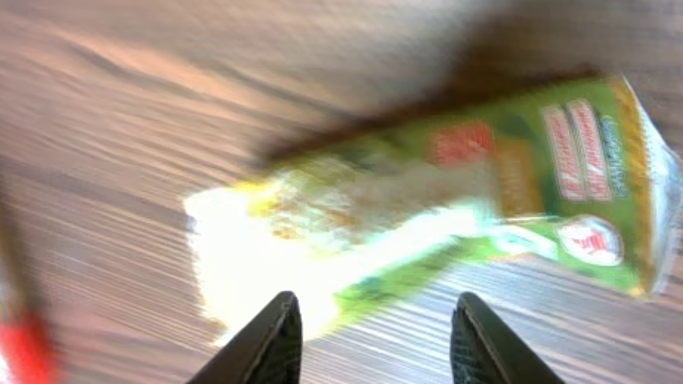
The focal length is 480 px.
The along-axis distance from the fingertips to the packet at [537, 173] works out to 4.0 centimetres.
Depth aside, aligning with the packet at [537, 173] needs a move of 4.3 centimetres right and 1.1 centimetres up.
